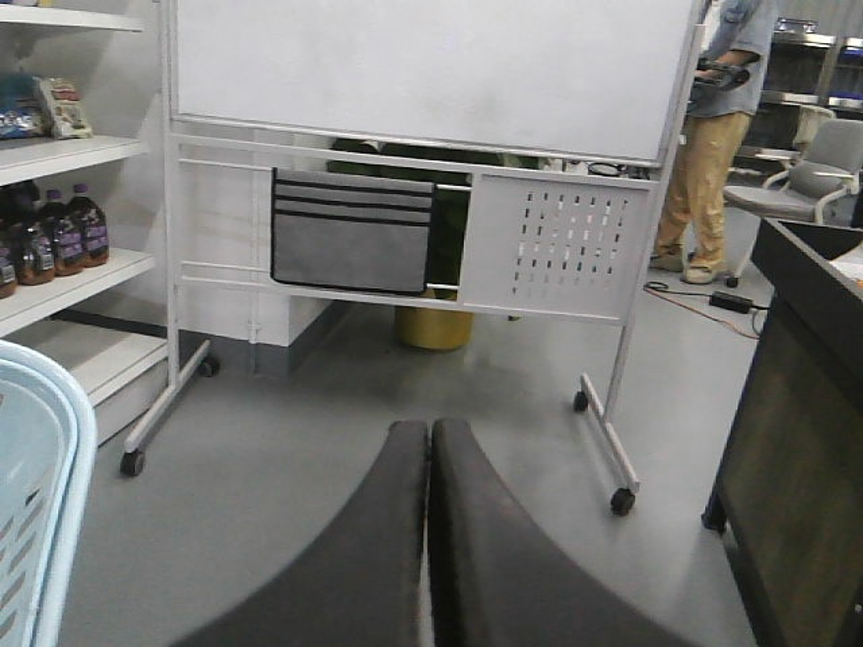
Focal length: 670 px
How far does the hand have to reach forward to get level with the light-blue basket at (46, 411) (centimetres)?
About 16.9 cm

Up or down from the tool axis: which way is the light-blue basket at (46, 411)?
Down

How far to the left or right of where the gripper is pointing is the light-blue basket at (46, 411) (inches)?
Left 6.8 in

